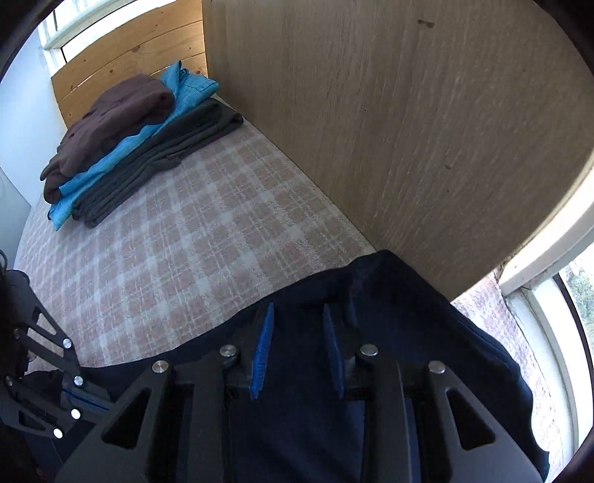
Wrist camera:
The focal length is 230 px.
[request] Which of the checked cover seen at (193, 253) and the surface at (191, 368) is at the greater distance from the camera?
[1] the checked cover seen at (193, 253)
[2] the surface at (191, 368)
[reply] [1] the checked cover seen at (193, 253)
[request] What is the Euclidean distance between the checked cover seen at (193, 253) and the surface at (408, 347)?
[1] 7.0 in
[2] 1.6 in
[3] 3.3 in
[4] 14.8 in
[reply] [1] 7.0 in
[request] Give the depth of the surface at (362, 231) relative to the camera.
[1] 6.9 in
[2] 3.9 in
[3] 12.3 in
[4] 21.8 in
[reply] [1] 6.9 in
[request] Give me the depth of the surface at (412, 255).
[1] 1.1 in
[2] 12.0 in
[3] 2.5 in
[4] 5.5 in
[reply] [4] 5.5 in
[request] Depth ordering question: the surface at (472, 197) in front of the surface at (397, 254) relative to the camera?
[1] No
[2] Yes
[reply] [2] Yes
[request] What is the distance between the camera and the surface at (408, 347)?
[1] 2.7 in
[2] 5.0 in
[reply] [2] 5.0 in
